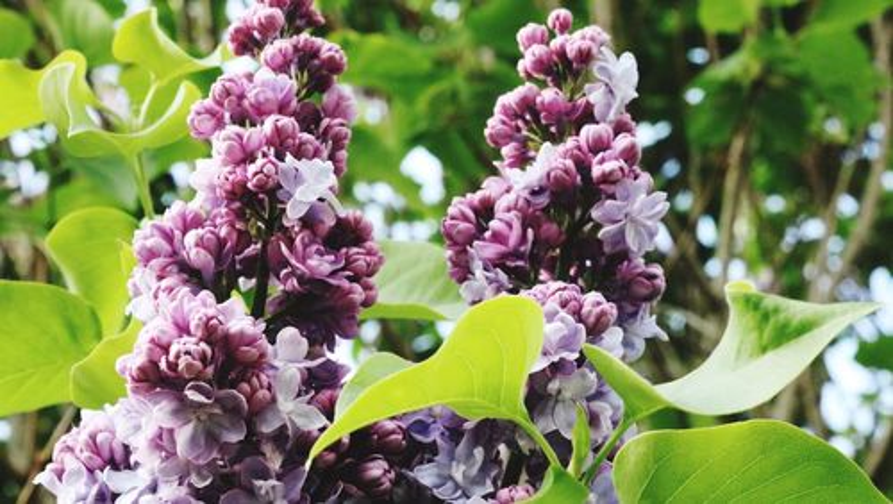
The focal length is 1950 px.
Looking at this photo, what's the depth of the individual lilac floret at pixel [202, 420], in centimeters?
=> 39.0 centimeters.
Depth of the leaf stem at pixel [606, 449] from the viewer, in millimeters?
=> 418 millimeters.
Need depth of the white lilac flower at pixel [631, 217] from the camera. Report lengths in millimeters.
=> 436 millimeters.
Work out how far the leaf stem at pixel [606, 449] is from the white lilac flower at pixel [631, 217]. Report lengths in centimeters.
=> 5.4 centimeters.
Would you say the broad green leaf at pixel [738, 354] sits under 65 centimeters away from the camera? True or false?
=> True.
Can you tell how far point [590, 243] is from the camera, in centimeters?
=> 44.4 centimeters.
